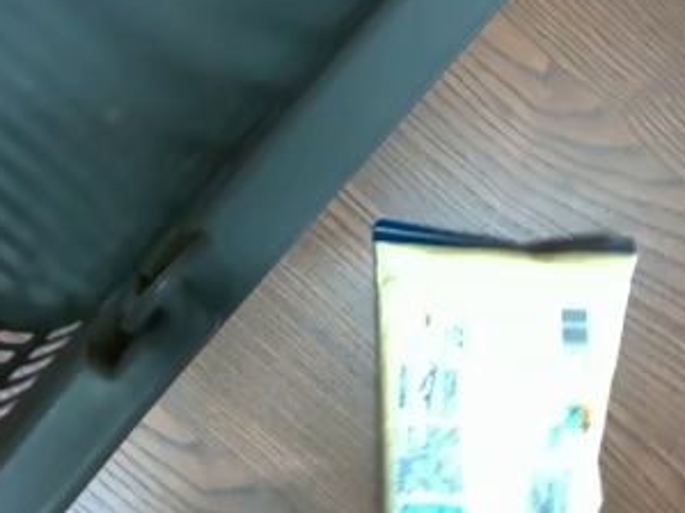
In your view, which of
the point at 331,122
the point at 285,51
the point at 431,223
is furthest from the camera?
the point at 431,223

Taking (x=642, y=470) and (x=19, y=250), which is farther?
(x=642, y=470)

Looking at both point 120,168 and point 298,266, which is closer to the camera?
point 120,168

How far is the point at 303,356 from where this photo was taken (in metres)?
0.417

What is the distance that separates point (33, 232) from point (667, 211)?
342 mm

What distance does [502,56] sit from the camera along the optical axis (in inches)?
15.71

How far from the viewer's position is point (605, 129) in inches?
15.97

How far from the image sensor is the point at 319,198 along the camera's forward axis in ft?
0.436

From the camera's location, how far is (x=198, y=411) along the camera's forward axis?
1.373ft

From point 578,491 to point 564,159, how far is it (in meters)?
0.190

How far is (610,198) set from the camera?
411mm

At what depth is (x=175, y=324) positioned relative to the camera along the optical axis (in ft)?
0.429

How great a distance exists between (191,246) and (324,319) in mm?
285

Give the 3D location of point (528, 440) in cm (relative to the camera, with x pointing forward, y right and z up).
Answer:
(42.7, 10.5, -10.4)

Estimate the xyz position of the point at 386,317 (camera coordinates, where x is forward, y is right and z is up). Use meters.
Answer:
(0.416, 0.024, -0.033)

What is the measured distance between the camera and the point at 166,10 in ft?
1.219

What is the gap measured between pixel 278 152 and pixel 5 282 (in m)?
0.302

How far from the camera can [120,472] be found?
0.422 meters

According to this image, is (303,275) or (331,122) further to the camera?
(303,275)

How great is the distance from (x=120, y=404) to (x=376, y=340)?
0.293m

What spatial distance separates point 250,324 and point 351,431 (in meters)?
0.083

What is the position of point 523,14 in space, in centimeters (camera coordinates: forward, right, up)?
(39.6, 9.9, 13.2)

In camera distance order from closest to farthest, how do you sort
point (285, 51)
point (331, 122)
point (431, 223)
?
point (331, 122)
point (285, 51)
point (431, 223)
